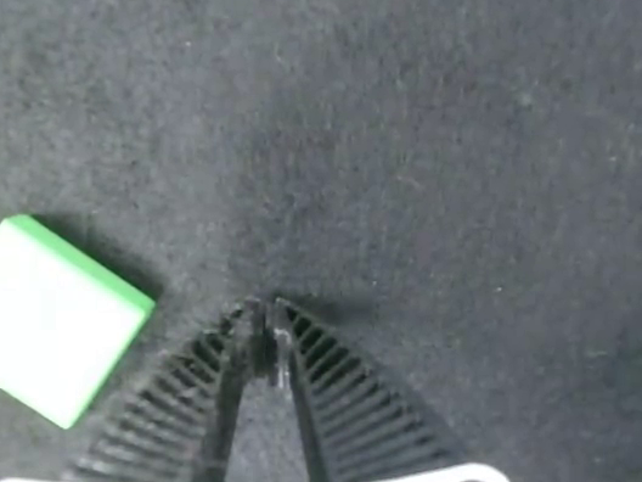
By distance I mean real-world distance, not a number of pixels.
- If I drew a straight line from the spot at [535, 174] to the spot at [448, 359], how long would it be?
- I'd say 44 mm.
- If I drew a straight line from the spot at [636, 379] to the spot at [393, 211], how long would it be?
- I'd say 65 mm.
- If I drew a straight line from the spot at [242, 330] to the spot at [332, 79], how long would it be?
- I'd say 54 mm.
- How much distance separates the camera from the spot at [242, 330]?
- Looks like 108 mm.
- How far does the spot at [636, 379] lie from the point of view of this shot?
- It's about 123 mm away.
